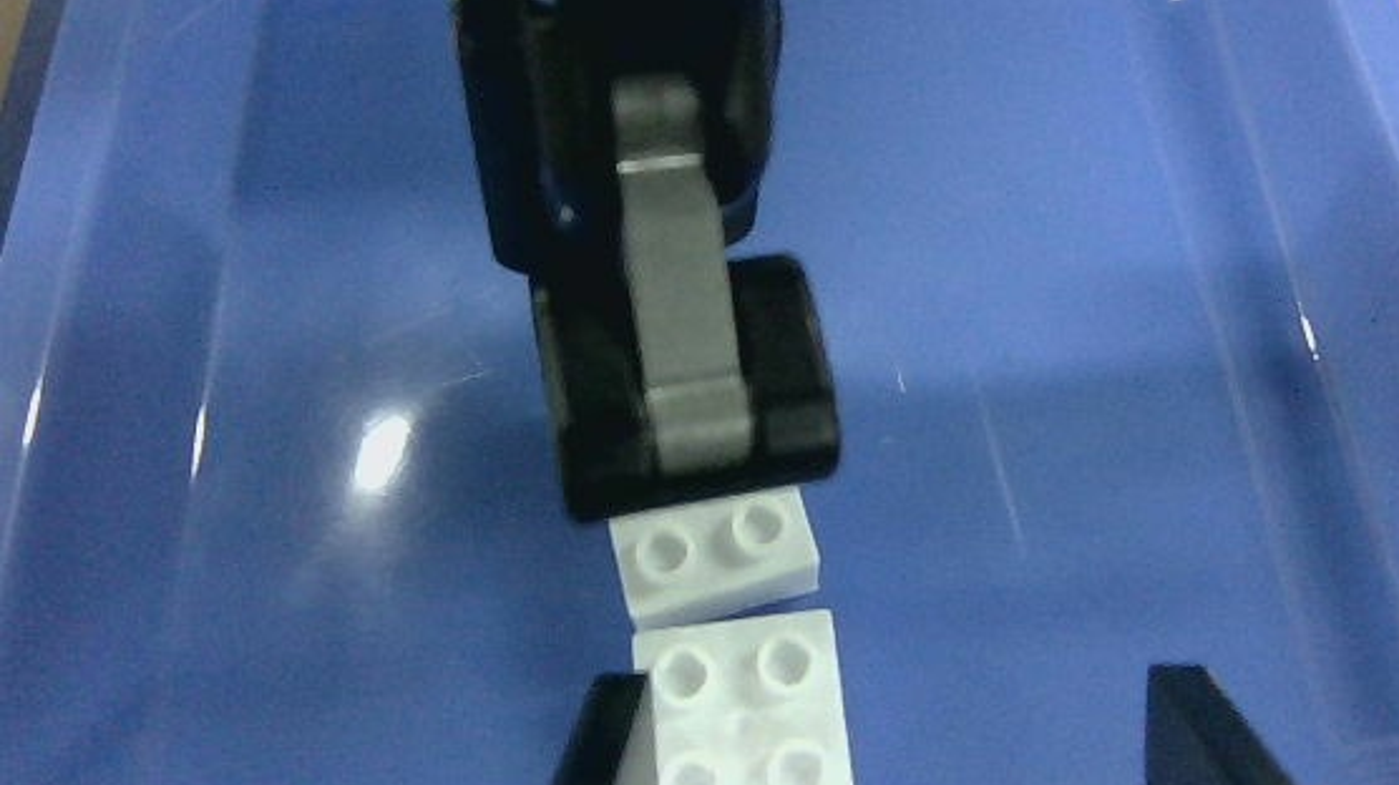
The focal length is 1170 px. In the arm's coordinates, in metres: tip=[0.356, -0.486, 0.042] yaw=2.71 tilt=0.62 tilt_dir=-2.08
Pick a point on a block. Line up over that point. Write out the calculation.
Block: at (751, 743)
Spot straight below the gripper: (871, 771)
Error right in the picture ~ -0.020 m
Error up in the picture ~ 0.002 m
Picture right, in the arm's axes = (cos(yaw), sin(yaw)) = (cos(2.71), sin(2.71)) = (-0.908, 0.418)
Picture up, in the arm's axes = (-sin(yaw), cos(yaw)) = (-0.418, -0.908)
Move = error right * picture right + error up * picture up = -0.020 * (-0.908, 0.418) + 0.002 * (-0.418, -0.908) = (0.017, -0.010) m
New position = tip + move = (0.356, -0.486) + (0.017, -0.010) = (0.373, -0.496) m
Length of the move = sqrt(0.017**2 + (-0.010)**2) = 0.01972 m
Lined up before the move (within 0.02 m)? 0.01972 < 0.02, so yes
